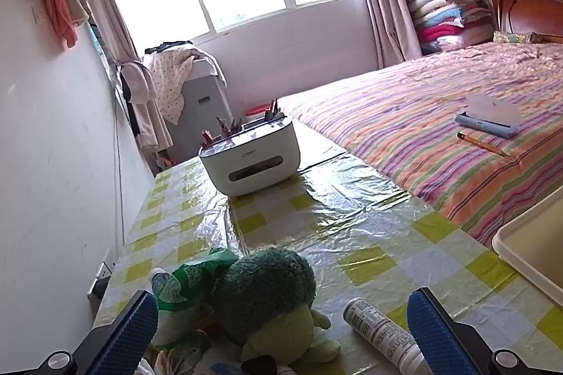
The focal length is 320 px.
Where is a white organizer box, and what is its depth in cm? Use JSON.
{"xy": [249, 159], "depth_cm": 61.1}
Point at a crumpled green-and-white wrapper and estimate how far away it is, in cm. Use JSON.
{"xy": [182, 282], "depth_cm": 22.7}
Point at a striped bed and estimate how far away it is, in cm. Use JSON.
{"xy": [545, 128], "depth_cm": 47.7}
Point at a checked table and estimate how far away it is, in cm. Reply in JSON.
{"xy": [331, 231], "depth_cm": 45.5}
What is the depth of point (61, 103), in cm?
90.0
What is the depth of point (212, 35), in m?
2.442
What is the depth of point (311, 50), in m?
2.680
